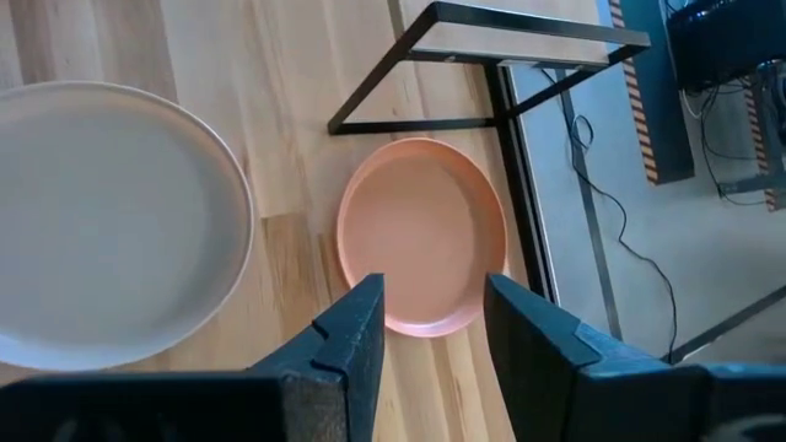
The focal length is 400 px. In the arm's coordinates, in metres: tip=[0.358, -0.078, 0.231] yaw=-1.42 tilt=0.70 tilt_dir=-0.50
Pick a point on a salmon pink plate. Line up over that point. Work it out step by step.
Salmon pink plate: pixel (421, 220)
Going straight down, the gripper lands at: (278, 290)
Gap right in the image ≈ 0.135 m
Gap up in the image ≈ 0.071 m
Image right, in the arm's axes = (cos(yaw), sin(yaw)) = (cos(-1.42), sin(-1.42)) = (0.150, -0.989)
Image up, in the arm's axes = (-sin(yaw), cos(yaw)) = (0.989, 0.150)
Move = gap right * image right + gap up * image up = 0.135 * (0.150, -0.989) + 0.071 * (0.989, 0.150) = (0.090, -0.123) m
Target = tip + move = (0.358, -0.078) + (0.090, -0.123) = (0.448, -0.201) m
Distance to move = sqrt(0.090^2 + (-0.123)^2) = 0.152 m
Lined up to begin with (within 0.02 m)? 0.152 >= 0.02, so no
